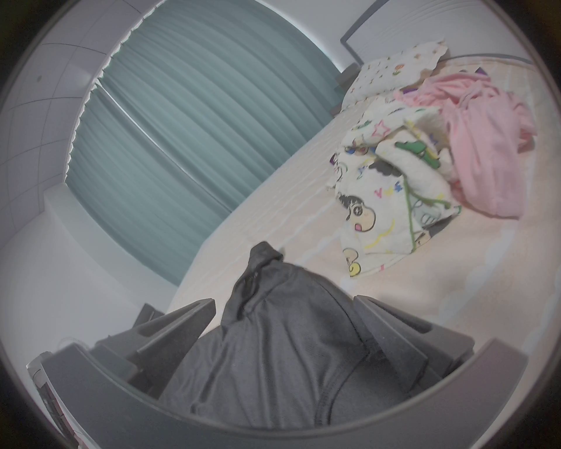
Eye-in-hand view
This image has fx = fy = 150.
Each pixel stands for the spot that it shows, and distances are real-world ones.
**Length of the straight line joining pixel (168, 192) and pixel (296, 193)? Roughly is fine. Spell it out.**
One hundred fifty-four centimetres.

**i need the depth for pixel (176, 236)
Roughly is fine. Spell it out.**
One hundred sixty centimetres.

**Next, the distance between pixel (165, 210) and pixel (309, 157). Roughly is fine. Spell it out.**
One hundred sixty-three centimetres.

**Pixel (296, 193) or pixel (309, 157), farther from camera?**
Pixel (309, 157).

